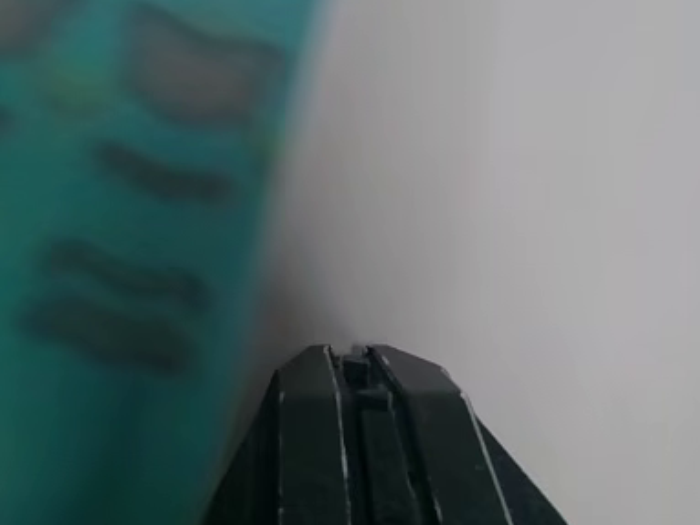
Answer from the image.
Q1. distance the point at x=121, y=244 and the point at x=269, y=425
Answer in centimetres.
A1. 3.1 cm

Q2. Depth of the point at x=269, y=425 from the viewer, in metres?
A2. 0.070 m

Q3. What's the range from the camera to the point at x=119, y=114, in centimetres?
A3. 9.2 cm

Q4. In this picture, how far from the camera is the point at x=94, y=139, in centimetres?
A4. 8.9 cm

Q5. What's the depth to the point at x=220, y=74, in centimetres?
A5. 9.9 cm

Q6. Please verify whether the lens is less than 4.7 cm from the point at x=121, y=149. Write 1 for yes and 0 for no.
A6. 0

